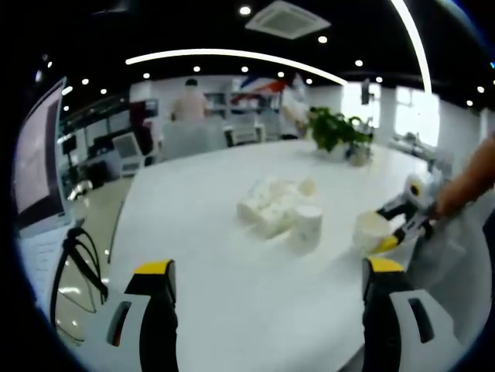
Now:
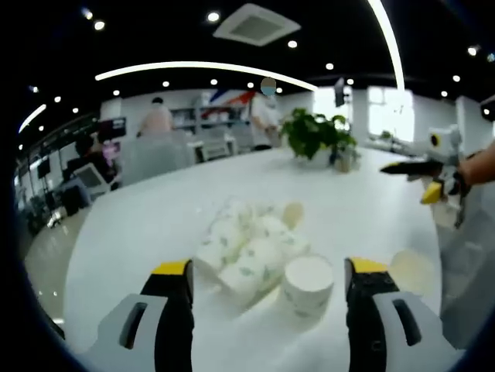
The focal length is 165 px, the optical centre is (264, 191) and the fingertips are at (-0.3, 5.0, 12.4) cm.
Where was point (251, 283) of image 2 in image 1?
[276, 218]
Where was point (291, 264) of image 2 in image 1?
[300, 206]
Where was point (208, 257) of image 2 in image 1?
[250, 205]
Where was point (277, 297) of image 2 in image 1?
[289, 235]
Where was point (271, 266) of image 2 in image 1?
[288, 211]
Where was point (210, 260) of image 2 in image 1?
[252, 206]
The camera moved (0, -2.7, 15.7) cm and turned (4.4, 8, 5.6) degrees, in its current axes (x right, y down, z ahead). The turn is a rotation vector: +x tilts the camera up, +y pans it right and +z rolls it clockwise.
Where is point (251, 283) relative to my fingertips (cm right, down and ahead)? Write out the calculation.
In image 1: (276, 218)
Lens distortion: too large to triangulate
Estimated depth ~ 17.4 cm
Right of the camera ~ -1.5 cm
Down from the camera ~ 10.9 cm
From the fingertips = (right, down, depth) - fingertips = (-1.5, 10.9, 17.4) - (-0.3, 5.0, 12.4) = (-1.2, 5.9, 5.0) cm
Between the fingers? no
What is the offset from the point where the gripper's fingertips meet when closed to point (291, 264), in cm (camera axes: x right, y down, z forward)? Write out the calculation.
In image 1: (300, 206)
Lens distortion: too large to triangulate
Estimated depth ~ 16.0 cm
Right of the camera ~ 2.8 cm
Down from the camera ~ 7.7 cm
From the fingertips = (right, down, depth) - fingertips = (2.8, 7.7, 16.0) - (-0.3, 5.0, 12.4) = (3.1, 2.7, 3.6) cm
Between the fingers? no
